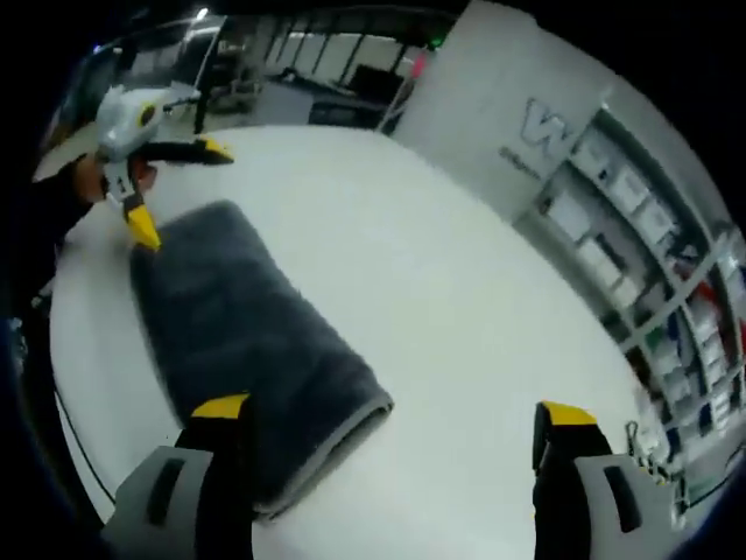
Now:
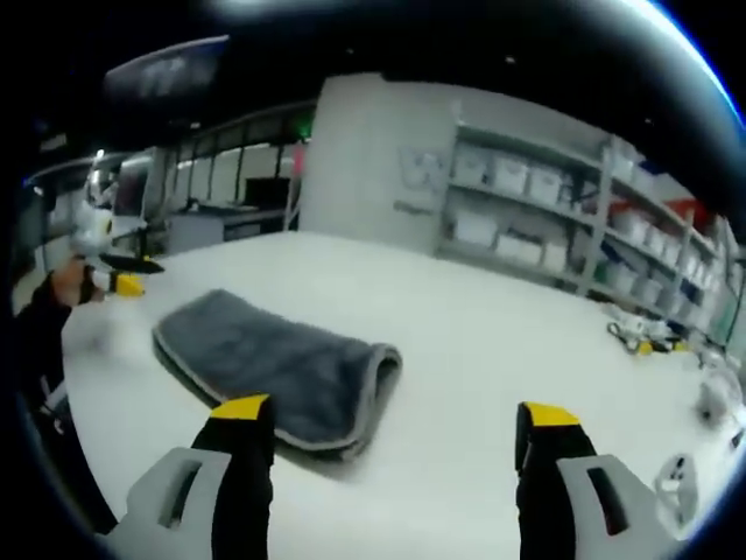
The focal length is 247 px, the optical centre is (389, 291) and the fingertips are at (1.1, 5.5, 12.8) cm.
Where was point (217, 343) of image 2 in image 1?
[184, 292]
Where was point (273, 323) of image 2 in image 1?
[257, 283]
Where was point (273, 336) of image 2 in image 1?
[246, 306]
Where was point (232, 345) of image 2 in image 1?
[194, 300]
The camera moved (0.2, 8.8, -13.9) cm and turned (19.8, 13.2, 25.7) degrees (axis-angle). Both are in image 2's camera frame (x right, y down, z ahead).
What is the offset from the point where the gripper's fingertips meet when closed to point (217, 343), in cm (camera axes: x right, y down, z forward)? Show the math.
Match in image 1: (184, 292)
Lens distortion: too large to triangulate
Depth ≈ 25.2 cm
Right of the camera ≈ -21.7 cm
Down from the camera ≈ 6.6 cm
From the fingertips = (right, down, depth) − fingertips = (-21.7, 6.6, 25.2) − (1.1, 5.5, 12.8) = (-22.8, 1.1, 12.4) cm
Between the fingers? no
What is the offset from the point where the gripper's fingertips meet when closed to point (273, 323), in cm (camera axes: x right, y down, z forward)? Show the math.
Match in image 1: (257, 283)
Lens distortion: small
Corrected for the turn = (257, 283) rotated by (-19.8, -13.2, -25.7) degrees = (189, 468)
Parallax in y = 468 − 323 = 145 px
Pixels from centre = 468 − 291 = 177 px
Depth = (focal length × move down − pixels from centre × move ahead) / parallax = (247 × 8.8 − 177 × (-13.9)) / 145 = (2173.6 − (-2460.3)) / 145 = 4633.9 / 145 = 32.0 cm
Right of the camera ≈ -16.5 cm
Down from the camera ≈ 4.5 cm
From the fingertips = (right, down, depth) − fingertips = (-16.5, 4.5, 32.0) − (1.1, 5.5, 12.8) = (-17.6, -1.0, 19.2) cm
Between the fingers? no
